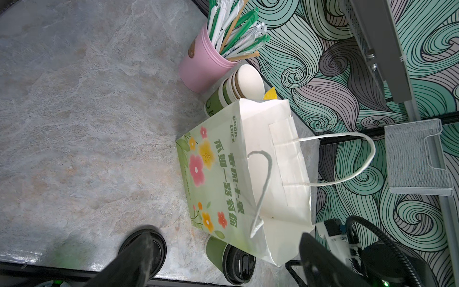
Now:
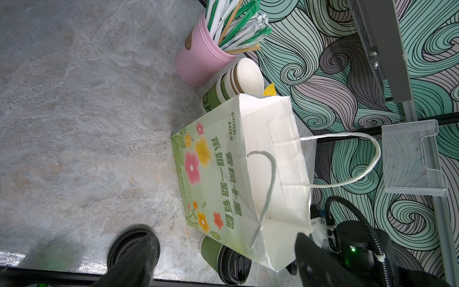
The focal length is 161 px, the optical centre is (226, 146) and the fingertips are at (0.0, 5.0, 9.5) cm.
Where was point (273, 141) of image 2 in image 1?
[274, 143]
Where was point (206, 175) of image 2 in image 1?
[210, 176]
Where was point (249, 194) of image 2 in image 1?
[250, 192]
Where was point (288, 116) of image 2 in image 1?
[287, 119]
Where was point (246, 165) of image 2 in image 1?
[247, 165]
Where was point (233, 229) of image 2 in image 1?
[236, 227]
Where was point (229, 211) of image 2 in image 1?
[232, 210]
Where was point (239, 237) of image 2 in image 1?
[242, 235]
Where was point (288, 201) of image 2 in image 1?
[290, 200]
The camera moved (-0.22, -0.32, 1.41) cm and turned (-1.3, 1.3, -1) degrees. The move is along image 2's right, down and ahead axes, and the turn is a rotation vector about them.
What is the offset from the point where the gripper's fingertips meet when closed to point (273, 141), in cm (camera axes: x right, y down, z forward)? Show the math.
Match in image 1: (274, 143)
Lens distortion: small
Without the rotation = (274, 143) rotated by (1.3, -1.3, 1) degrees = (270, 140)
Parallax in x = 270 − 273 = -3 px, too small to triangulate
Depth by eye ≈ 28.6 cm
Right of the camera = (x − centre x) × depth ÷ focal length = (273 − 226) × 28.6 ÷ 161 = 8.3 cm
Down from the camera = (y − centre y) × depth ÷ focal length = (141 − 146) × 28.6 ÷ 161 = -0.9 cm
From the fingertips = (right, down, depth) − fingertips = (8.3, -0.9, 28.6) − (0.0, 5.0, 9.5) = (8.3, -5.9, 19.1) cm
Would the fingertips close on that exact spot? no
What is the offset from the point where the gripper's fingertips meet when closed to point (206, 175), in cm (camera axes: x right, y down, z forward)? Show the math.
Match in image 1: (210, 176)
Lens distortion: small
Without the rotation = (210, 176) rotated by (1.3, -1.3, 1) degrees = (206, 172)
Parallax in y = 172 − 175 = -3 px, too small to triangulate
Depth by eye ≈ 27.7 cm
Right of the camera ≈ -3.4 cm
Down from the camera ≈ 4.6 cm
From the fingertips = (right, down, depth) − fingertips = (-3.4, 4.6, 27.7) − (0.0, 5.0, 9.5) = (-3.4, -0.4, 18.2) cm
Would the fingertips close on that exact spot? no
